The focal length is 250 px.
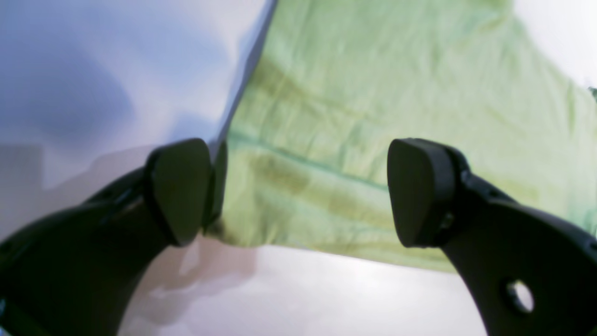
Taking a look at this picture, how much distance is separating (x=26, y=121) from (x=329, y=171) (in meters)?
0.162

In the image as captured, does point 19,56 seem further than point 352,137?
No

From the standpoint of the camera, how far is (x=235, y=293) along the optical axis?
0.170 metres

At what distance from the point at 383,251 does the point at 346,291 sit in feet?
0.144

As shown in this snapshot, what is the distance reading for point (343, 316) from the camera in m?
0.208

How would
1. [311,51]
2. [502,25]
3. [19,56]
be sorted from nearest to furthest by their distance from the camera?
[19,56], [311,51], [502,25]

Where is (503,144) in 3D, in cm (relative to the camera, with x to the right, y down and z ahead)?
(19.8, -2.6, 25.0)

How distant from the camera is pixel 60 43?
0.381ft

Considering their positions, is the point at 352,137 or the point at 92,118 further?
the point at 352,137

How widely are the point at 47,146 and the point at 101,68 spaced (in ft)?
0.150

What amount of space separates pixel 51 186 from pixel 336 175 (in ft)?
0.521

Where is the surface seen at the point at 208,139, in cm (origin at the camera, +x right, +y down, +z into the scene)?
(-5.6, -1.8, 14.8)

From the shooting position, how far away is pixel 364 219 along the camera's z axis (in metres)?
0.193

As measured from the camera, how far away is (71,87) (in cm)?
12.0

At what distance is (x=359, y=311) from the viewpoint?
0.703 feet

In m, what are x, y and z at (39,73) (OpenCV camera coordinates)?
(-0.123, -0.045, 0.115)

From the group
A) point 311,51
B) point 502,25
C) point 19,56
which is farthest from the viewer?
point 502,25

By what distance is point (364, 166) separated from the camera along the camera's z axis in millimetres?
188

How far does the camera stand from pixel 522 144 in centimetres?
25.9

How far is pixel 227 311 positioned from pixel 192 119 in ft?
0.415

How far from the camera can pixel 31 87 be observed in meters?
0.115

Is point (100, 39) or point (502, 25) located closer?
point (100, 39)
